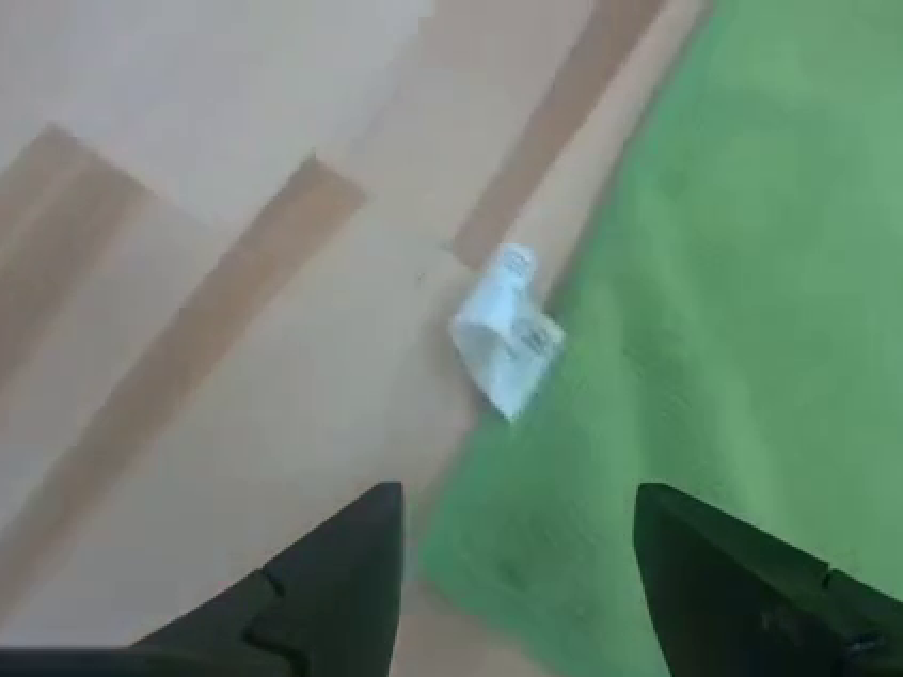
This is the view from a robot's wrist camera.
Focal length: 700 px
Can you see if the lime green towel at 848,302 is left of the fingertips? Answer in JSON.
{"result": false}
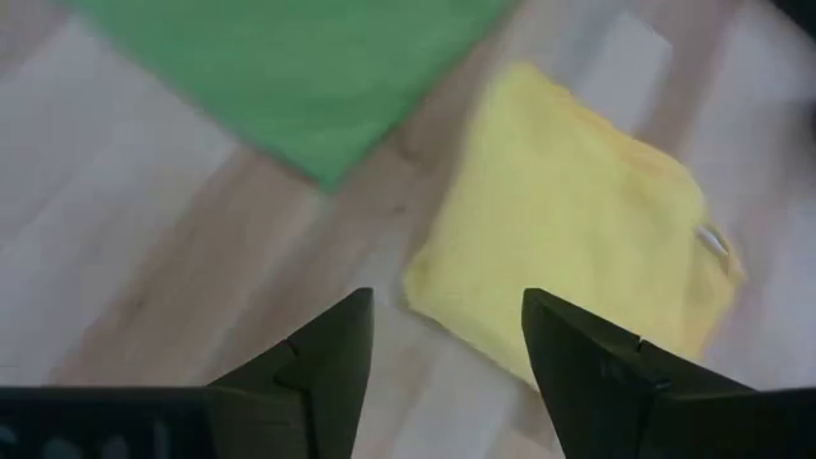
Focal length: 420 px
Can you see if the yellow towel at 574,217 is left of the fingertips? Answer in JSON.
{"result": false}
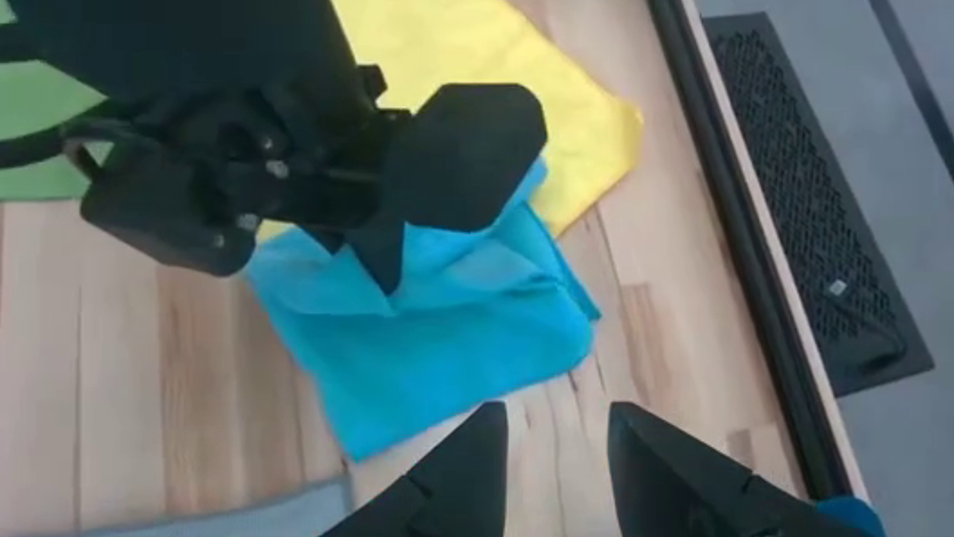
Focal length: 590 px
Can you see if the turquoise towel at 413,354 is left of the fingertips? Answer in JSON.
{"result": true}
